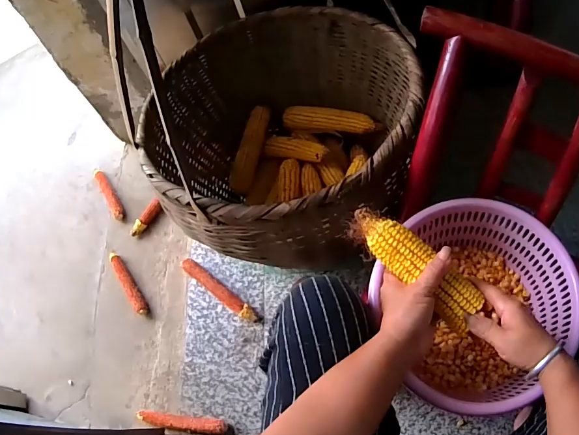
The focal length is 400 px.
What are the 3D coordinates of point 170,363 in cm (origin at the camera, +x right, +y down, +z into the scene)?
(-28.4, 34.1, 87.3)

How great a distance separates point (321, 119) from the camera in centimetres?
90.0

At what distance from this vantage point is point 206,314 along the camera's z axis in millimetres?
904

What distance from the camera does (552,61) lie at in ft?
1.207

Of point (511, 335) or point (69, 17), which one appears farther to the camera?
point (69, 17)

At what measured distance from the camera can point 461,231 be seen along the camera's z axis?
551 mm

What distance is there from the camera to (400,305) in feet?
1.266

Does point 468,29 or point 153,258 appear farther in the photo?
point 153,258

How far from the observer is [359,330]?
396mm

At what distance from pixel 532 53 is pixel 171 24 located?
697 mm

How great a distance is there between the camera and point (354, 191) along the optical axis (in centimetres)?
51.6

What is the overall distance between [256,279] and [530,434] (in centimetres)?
67.9

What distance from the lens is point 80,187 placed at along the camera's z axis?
1.184 m

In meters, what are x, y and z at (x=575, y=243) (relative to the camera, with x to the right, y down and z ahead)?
(0.689, 0.064, 0.792)

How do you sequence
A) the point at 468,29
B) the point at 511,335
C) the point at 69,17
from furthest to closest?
the point at 69,17
the point at 468,29
the point at 511,335

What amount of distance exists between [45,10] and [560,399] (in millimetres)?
1159

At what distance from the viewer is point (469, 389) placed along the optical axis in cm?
47.2

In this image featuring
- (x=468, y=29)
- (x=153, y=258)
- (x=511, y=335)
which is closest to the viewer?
(x=511, y=335)

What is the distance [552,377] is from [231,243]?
1.495 feet

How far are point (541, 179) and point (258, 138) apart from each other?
2.055ft

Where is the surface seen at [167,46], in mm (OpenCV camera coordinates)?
(-275, -377, 808)

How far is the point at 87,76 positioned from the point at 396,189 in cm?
88.4
